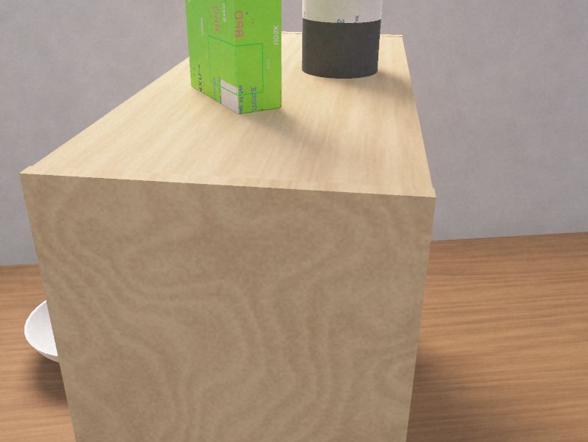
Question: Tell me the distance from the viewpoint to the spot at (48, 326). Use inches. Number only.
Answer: 28.8

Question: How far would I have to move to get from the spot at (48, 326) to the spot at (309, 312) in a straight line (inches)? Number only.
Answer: 21.6

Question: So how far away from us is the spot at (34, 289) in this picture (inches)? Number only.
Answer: 33.2

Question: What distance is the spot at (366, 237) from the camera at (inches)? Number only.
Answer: 10.4

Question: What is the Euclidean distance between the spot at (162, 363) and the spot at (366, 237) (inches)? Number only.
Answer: 5.1

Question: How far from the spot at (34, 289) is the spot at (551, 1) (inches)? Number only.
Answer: 36.0

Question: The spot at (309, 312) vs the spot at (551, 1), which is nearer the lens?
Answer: spot at (309, 312)

